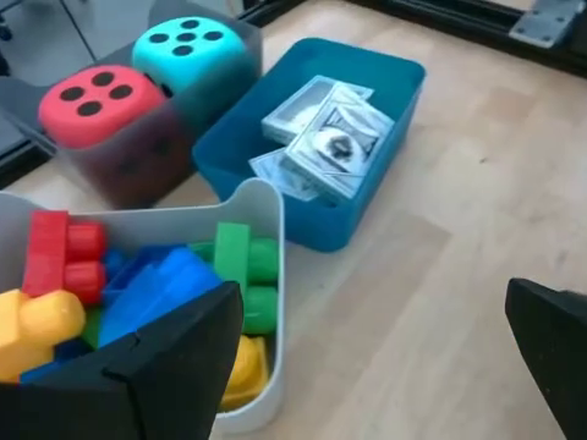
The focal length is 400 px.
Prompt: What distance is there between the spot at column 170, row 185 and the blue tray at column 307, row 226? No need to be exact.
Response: Approximately 0.14 metres

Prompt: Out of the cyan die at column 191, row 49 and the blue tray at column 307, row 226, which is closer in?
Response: The blue tray

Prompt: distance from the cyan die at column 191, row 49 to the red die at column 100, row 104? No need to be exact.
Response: Approximately 0.09 metres

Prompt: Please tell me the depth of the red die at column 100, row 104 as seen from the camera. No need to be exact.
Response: Approximately 0.30 metres

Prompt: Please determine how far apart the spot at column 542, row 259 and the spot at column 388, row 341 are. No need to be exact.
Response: Approximately 0.14 metres

